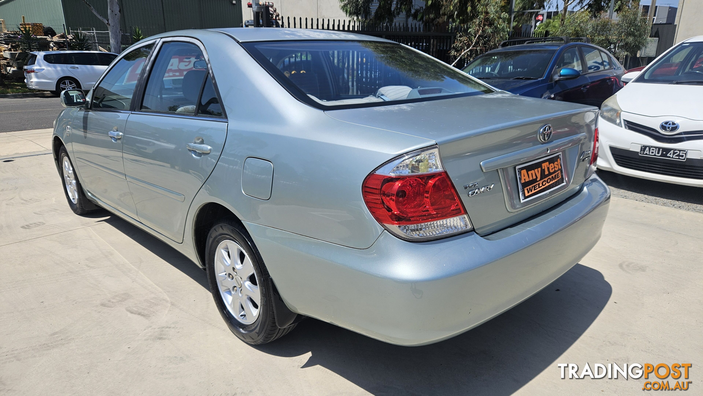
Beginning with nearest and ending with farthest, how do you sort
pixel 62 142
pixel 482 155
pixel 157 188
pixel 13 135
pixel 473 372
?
pixel 482 155, pixel 473 372, pixel 157 188, pixel 62 142, pixel 13 135

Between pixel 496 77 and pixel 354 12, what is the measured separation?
17.1 m

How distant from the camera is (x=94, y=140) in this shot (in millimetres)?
3654

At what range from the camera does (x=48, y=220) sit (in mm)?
4578

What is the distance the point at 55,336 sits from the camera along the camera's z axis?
2.68 metres

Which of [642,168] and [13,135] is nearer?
[642,168]

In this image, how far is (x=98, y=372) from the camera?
7.77 feet

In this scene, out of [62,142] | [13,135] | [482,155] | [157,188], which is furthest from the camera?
[13,135]

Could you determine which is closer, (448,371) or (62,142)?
(448,371)

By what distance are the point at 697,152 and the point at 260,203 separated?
4372 mm

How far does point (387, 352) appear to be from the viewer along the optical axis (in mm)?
2510

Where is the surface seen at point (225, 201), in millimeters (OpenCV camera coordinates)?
(-602, 19, 2314)

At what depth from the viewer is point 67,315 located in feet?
9.49

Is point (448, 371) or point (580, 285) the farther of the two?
point (580, 285)

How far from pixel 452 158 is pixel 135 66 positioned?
2.57m

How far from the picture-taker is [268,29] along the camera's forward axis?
2975 mm

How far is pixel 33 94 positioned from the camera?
1855cm

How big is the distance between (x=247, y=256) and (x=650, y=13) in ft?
107

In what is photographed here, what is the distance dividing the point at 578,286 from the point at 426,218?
1.86 metres

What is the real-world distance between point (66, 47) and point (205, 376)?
2549cm

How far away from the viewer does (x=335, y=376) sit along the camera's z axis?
2.32m

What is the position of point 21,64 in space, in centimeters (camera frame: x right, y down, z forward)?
(-1436, -579, 2108)

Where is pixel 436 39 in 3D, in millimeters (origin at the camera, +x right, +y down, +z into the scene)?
(2337, -4367, 13367)
